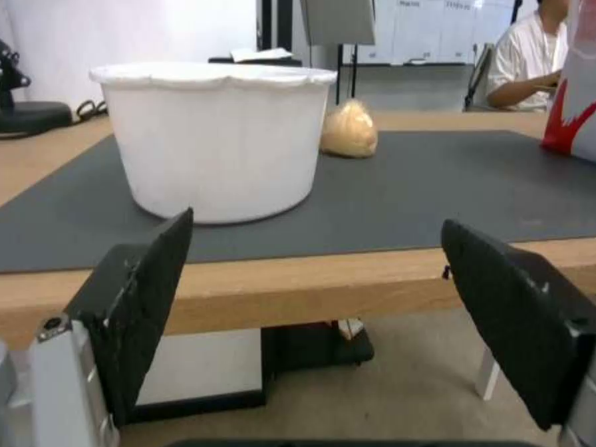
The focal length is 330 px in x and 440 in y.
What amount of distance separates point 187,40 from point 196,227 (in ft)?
1.998

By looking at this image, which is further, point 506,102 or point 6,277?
point 506,102

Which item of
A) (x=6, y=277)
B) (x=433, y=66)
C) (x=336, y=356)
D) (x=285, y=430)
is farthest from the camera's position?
(x=433, y=66)

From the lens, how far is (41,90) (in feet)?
2.434

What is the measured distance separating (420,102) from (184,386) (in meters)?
2.904

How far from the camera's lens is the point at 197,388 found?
3.518 feet

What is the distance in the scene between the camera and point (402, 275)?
0.845 feet

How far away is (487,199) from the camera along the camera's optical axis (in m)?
0.377

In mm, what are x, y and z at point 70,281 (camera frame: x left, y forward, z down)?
(170, 236, 32)

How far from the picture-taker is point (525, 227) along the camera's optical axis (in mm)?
322

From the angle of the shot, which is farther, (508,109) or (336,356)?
(508,109)

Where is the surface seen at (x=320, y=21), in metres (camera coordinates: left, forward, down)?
(-0.137, 1.915, -0.895)

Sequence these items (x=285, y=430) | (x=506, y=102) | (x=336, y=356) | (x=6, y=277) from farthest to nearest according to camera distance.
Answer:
1. (x=506, y=102)
2. (x=336, y=356)
3. (x=285, y=430)
4. (x=6, y=277)

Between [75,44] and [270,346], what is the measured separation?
922mm

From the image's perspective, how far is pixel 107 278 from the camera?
0.090m

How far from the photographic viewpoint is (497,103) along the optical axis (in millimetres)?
1889

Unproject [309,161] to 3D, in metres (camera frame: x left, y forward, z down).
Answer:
(-0.012, 0.329, -0.047)

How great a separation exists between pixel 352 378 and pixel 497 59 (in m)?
1.665

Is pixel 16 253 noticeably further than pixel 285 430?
No

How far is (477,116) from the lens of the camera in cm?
86.4

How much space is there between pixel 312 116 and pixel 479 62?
2.238 metres

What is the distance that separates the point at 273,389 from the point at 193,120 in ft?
3.509

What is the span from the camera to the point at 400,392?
3.966 ft
